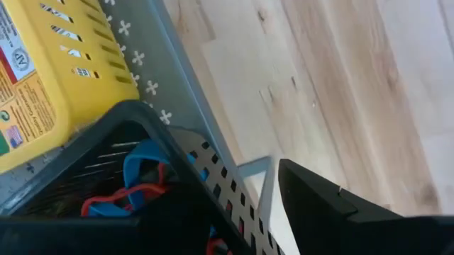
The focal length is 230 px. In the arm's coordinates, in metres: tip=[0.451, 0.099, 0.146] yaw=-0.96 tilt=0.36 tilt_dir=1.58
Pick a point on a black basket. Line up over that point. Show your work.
Black basket: pixel (213, 178)
Spot straight below the gripper: (249, 169)
Gap right in the picture ≈ -0.009 m
Gap up in the picture ≈ 0.004 m
Picture right, in the arm's axes = (cos(yaw), sin(yaw)) = (cos(-0.96), sin(-0.96)) = (0.574, -0.819)
Picture up, in the arm's axes = (-sin(yaw), cos(yaw)) = (0.819, 0.574)
Move = gap right * picture right + gap up * picture up = -0.009 * (0.574, -0.819) + 0.004 * (0.819, 0.574) = (-0.002, 0.010) m
New position = tip + move = (0.451, 0.099) + (-0.002, 0.010) = (0.449, 0.109) m
Distance to move = sqrt((-0.002)^2 + 0.010^2) = 0.010 m
Lined up already (within 0.02 m)? 0.010 < 0.02, so yes
